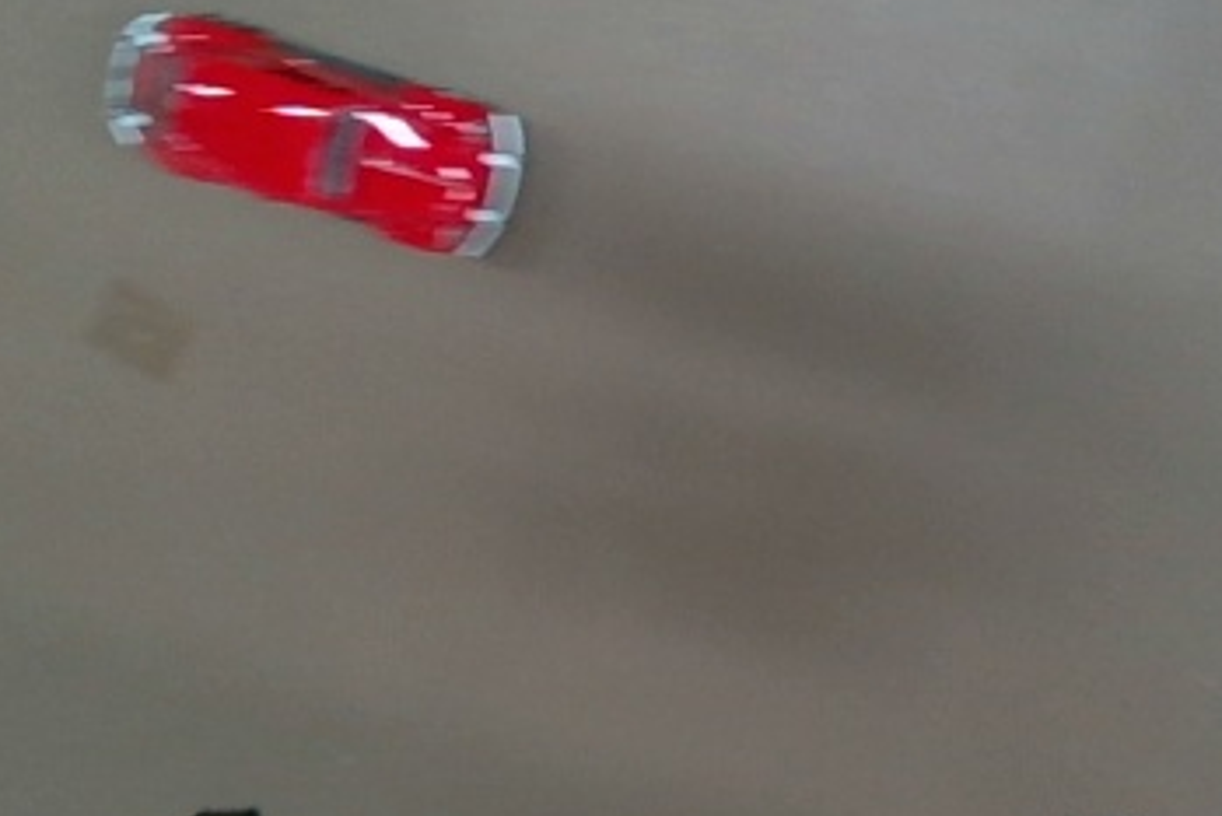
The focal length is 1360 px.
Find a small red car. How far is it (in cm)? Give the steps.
Position in the image: (260, 113)
Edge pixels: (108, 66), (516, 195)
Apparent size = √((516 - 108)² + (195 - 66)²) = 428 px
True size ≈ 11.9 cm
Depth = focal length × true size / apparent size = 1360 × 11.9 / 428 = 37.8 cm
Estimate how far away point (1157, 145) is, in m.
0.389
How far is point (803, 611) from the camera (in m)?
0.425
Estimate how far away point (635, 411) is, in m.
0.415
